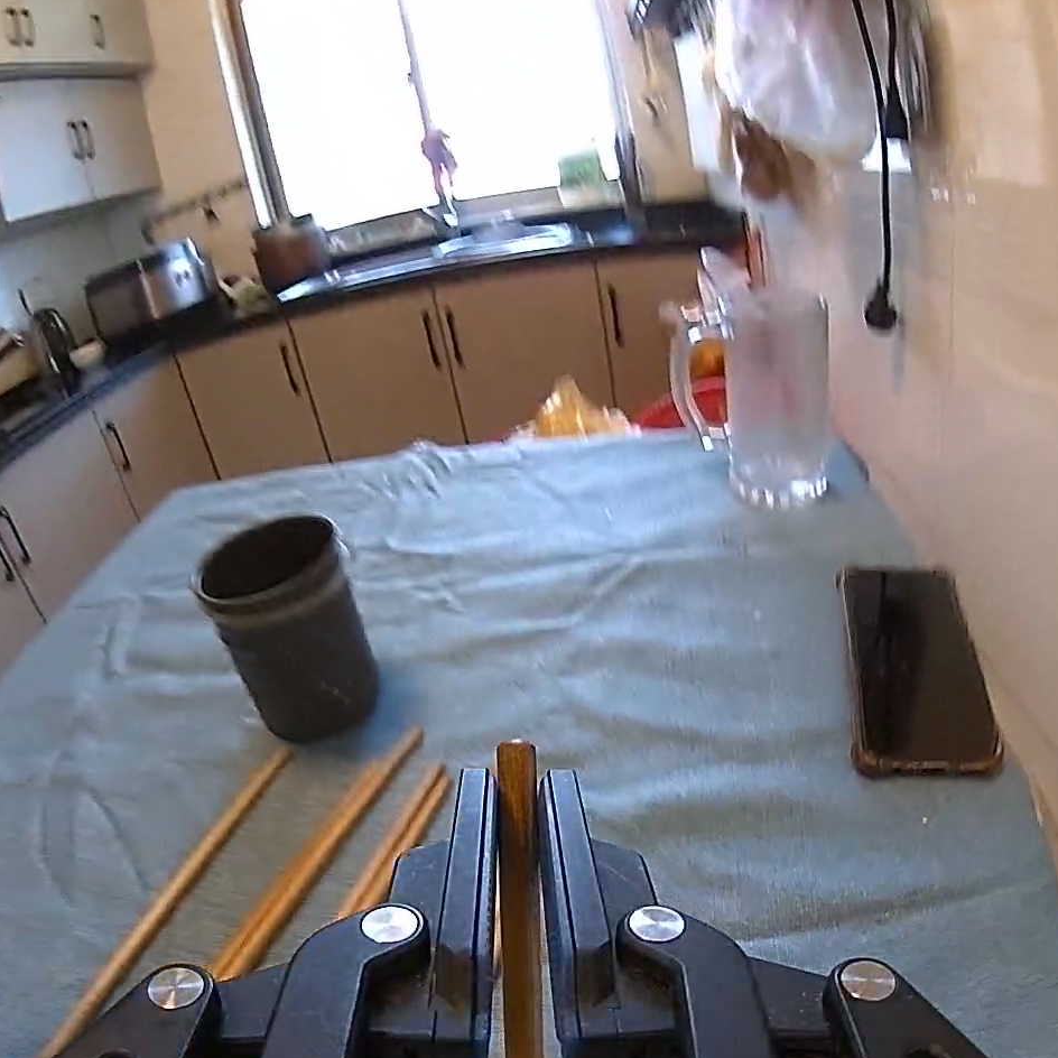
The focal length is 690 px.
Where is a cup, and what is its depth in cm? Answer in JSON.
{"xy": [295, 655], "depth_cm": 33.3}
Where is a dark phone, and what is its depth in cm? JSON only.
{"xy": [917, 671], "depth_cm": 31.6}
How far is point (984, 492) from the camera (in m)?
0.472
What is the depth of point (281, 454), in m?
1.724
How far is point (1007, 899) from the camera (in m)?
0.212
